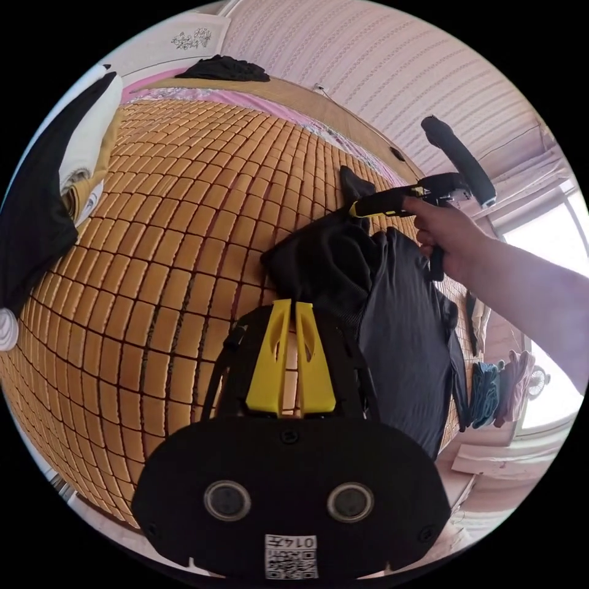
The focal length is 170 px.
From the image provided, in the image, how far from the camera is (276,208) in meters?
0.237

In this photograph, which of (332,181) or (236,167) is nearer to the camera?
(236,167)

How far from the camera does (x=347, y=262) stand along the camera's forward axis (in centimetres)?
23.7

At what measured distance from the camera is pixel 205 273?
6.76 inches

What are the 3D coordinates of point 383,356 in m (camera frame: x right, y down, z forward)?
(0.139, 0.090, 0.250)

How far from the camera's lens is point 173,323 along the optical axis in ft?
0.476

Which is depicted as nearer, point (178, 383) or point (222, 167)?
point (178, 383)

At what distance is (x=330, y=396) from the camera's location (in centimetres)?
6.4

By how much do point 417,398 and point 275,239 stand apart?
401mm

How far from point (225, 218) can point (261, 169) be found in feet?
0.449

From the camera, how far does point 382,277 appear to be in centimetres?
30.0

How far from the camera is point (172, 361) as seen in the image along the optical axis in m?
0.135

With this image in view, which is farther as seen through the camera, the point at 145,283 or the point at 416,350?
the point at 416,350

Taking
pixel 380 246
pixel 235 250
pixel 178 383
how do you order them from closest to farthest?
pixel 178 383, pixel 235 250, pixel 380 246

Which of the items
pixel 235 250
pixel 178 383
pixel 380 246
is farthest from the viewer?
pixel 380 246

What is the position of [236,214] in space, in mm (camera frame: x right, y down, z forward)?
(-81, -114, 206)

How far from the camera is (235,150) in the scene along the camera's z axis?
0.236 m

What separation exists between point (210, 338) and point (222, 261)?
8.7 cm

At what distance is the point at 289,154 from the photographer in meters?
0.298

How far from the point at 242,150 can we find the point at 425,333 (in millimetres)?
548

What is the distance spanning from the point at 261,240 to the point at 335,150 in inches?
18.47

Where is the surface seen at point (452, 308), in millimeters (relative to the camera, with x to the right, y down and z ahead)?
(508, 27, 428)

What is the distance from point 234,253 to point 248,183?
0.433 ft
